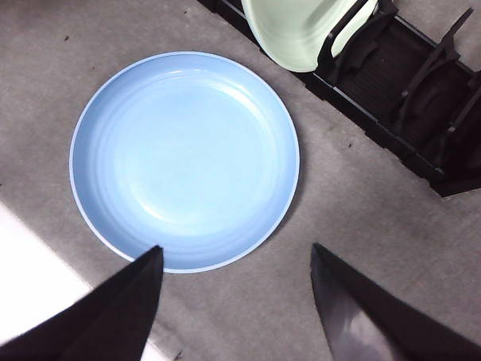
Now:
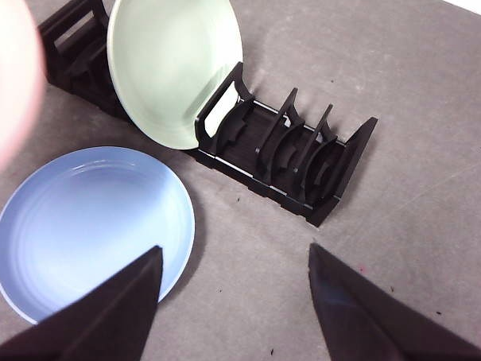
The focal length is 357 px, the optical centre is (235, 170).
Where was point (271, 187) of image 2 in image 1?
[398, 138]
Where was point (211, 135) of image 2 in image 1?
[334, 57]
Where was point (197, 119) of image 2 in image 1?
[329, 36]
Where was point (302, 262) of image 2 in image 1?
[415, 235]
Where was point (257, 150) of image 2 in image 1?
[403, 93]
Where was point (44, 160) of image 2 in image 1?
[129, 58]
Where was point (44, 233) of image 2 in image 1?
[126, 146]
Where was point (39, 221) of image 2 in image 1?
[120, 131]
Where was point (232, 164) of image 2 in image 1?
[354, 101]
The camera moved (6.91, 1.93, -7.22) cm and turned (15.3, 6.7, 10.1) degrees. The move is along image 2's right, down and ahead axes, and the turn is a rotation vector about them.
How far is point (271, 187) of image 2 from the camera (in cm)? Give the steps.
In image 1: (398, 138)
Lens distortion: small
Corrected for the turn = (398, 138) rotated by (-15.3, -6.7, -10.1) degrees = (351, 209)
Parallax in x = 351 - 271 = 80 px
Pixels from centre = 351 - 235 = 116 px
Depth = (focal length · move right - pixels from centre · move ahead) / parallax = (357 · 6.91 - 116 · (-7.22)) / 80 = (2466.87 - (-837.52)) / 80 = 3304.39 / 80 = 41.3 cm
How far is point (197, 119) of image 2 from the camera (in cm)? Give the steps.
In image 1: (329, 36)
Lens distortion: small
Corrected for the turn = (329, 36) rotated by (-15.3, -6.7, -10.1) degrees = (266, 129)
Parallax in x = 266 - 197 = 69 px
Pixels from centre = 266 - 235 = 31 px
Depth = (focal length · move right - pixels from centre · move ahead) / parallax = (357 · 6.91 - 31 · (-7.22)) / 69 = (2466.87 - (-223.82)) / 69 = 2690.69 / 69 = 39.0 cm
